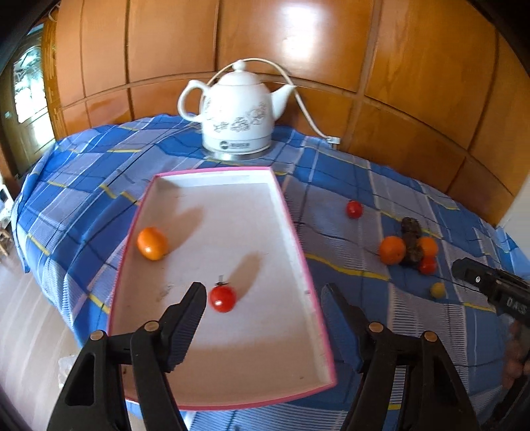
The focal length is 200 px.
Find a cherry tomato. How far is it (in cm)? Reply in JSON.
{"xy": [224, 297], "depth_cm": 16.9}
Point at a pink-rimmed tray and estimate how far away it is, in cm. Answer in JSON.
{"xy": [295, 246], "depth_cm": 21.2}
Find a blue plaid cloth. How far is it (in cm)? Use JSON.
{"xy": [347, 264], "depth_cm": 23.6}
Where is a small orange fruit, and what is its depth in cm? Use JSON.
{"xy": [152, 242], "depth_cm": 19.7}
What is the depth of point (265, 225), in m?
0.26
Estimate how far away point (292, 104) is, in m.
0.45
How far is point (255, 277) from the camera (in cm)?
21.1
